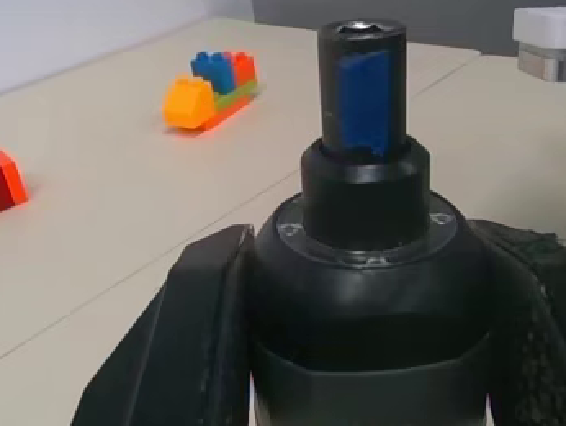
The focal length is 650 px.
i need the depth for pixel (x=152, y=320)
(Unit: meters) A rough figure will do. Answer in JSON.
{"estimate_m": 0.07}
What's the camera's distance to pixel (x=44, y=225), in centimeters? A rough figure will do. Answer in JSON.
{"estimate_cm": 41}
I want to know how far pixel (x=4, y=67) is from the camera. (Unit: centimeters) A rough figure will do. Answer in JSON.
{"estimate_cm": 67}
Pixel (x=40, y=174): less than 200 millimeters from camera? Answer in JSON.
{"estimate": false}
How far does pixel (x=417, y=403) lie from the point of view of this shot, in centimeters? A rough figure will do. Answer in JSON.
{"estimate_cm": 8}
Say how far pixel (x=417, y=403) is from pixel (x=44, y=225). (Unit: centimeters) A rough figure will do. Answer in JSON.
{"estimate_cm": 37}
